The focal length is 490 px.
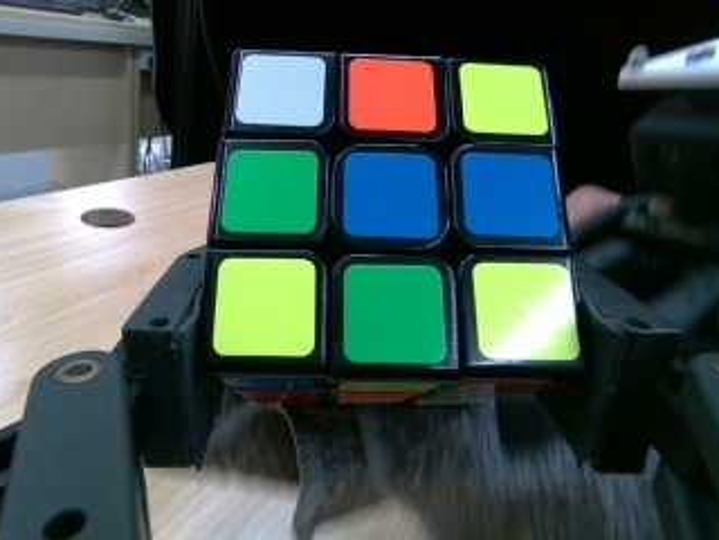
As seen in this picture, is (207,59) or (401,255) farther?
(207,59)

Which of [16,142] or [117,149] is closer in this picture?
[16,142]

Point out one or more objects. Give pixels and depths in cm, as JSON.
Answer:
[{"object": "cube", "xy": [387, 208], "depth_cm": 8.3}]

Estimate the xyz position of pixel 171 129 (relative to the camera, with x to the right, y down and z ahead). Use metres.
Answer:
(-0.591, -0.443, 1.493)

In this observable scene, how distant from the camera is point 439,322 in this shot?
77mm

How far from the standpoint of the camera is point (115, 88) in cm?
168.0

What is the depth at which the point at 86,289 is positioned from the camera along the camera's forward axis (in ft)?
1.13

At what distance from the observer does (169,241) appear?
43.7cm

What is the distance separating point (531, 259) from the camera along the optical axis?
0.08 m

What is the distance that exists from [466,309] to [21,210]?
19.27 inches

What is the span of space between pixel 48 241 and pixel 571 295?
0.43m

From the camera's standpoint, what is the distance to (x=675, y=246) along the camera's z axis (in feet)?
0.57

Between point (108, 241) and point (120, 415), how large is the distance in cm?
40.5

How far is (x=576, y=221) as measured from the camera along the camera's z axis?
0.20 meters

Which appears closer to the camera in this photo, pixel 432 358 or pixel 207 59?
pixel 432 358

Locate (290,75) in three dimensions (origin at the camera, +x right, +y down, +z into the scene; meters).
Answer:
(-0.013, -0.036, 0.089)

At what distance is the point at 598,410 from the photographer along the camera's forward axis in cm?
7.3
